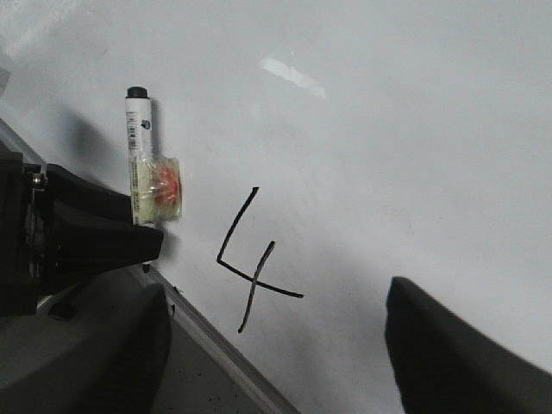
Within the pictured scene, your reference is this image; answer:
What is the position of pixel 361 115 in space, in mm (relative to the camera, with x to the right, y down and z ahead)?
(44, -44, 224)

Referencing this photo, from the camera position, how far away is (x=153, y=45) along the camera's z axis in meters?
0.305

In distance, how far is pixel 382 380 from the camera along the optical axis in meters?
0.241

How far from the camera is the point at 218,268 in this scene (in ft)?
0.978

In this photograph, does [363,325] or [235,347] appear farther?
[235,347]

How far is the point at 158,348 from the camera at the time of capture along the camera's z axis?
0.099 m

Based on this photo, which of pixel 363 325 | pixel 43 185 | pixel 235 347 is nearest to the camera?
pixel 363 325

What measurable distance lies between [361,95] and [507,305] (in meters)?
0.124

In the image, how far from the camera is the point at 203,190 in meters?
0.297

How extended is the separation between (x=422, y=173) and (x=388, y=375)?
0.379 ft

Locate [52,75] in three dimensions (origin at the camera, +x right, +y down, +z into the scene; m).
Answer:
(-0.204, -0.110, 0.383)

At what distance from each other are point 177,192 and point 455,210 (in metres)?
0.188

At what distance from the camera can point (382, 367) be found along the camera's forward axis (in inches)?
9.44

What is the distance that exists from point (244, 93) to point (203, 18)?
0.190 ft

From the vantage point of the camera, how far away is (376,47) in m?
0.215

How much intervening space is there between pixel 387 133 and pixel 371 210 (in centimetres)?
4.2

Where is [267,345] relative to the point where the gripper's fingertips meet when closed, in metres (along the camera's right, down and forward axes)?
(-0.008, 0.066, 0.165)

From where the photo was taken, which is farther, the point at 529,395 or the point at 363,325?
the point at 363,325

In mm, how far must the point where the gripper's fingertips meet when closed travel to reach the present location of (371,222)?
124

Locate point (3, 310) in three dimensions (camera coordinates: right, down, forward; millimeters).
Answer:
(-131, 54, 203)

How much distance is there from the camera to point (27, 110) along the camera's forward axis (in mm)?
417

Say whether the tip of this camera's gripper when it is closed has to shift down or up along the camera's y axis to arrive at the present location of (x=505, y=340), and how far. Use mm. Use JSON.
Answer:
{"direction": "down", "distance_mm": 35}

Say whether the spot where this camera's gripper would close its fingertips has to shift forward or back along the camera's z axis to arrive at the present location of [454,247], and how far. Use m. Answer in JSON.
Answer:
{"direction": "forward", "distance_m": 0.089}

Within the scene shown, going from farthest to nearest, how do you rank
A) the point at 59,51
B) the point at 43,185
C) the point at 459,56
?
the point at 59,51
the point at 43,185
the point at 459,56

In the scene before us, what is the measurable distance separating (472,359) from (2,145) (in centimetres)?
49.0

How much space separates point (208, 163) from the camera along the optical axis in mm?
291

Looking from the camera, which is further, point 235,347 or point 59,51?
point 59,51
